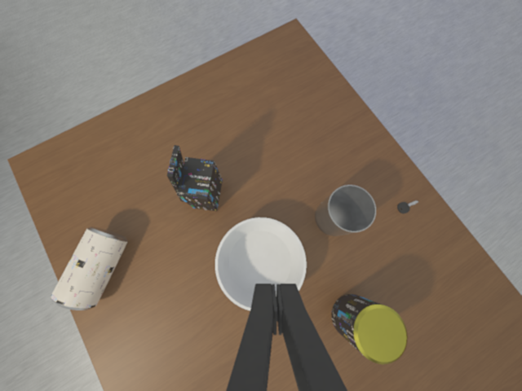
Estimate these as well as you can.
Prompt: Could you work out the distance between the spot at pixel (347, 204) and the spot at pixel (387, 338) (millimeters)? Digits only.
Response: 228

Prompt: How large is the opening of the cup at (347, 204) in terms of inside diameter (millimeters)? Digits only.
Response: 73

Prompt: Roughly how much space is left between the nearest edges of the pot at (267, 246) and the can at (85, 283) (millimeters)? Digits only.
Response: 165

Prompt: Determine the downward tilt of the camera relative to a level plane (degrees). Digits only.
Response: 76

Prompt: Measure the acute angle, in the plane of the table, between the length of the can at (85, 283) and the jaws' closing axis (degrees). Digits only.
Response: 70

